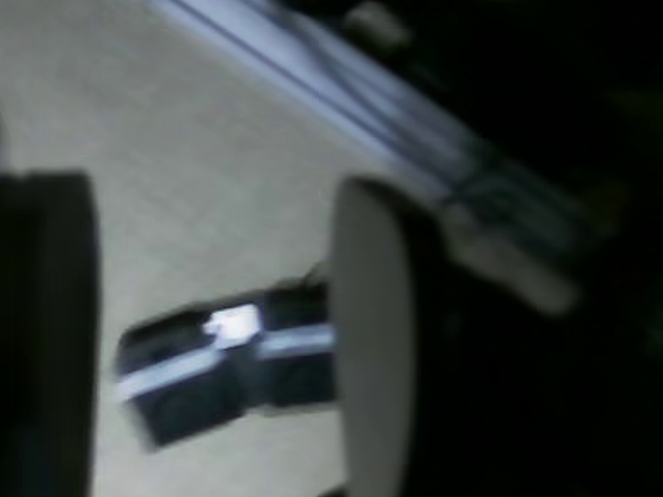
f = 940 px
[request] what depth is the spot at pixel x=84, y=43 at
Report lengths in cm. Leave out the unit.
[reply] 81.0
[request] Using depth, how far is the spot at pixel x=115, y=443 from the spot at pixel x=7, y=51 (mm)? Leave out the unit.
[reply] 402
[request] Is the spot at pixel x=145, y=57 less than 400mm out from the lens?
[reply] nope
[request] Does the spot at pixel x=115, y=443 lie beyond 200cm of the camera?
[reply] nope
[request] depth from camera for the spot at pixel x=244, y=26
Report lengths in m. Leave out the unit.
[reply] 0.766
